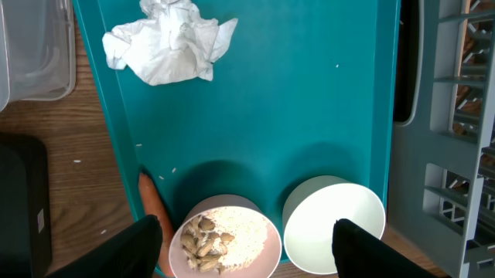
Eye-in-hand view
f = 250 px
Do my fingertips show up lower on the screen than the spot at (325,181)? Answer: yes
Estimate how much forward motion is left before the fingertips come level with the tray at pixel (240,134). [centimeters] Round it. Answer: 18 cm
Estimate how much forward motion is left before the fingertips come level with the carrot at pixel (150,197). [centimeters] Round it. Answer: 14 cm
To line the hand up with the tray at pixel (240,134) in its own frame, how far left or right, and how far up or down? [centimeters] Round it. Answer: 1 cm to the left, then 5 cm down
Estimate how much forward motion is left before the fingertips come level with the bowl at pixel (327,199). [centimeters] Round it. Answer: 16 cm
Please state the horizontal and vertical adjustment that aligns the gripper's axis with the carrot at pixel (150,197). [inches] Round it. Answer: 4 in to the left, then 4 in down
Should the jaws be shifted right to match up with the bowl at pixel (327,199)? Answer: yes
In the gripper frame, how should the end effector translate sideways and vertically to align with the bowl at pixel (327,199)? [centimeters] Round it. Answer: 9 cm to the right, then 12 cm down
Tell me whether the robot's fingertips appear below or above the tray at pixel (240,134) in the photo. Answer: below
